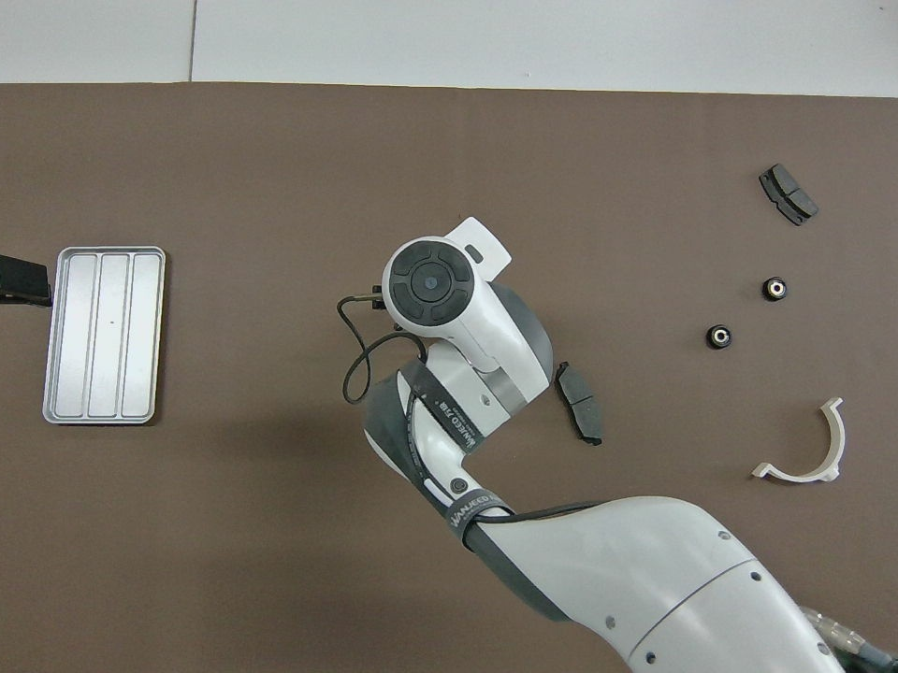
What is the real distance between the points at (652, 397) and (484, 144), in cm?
42.9
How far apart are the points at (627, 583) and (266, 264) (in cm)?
66.0
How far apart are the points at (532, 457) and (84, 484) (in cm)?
59.3
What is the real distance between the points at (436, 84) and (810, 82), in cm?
54.7
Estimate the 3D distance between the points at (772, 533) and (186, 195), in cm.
92.1
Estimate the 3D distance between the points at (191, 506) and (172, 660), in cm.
19.1
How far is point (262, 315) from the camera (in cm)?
88.6
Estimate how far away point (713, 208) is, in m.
0.90
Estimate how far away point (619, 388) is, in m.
0.88
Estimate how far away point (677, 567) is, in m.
0.40
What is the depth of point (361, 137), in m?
0.92
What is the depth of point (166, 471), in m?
0.85
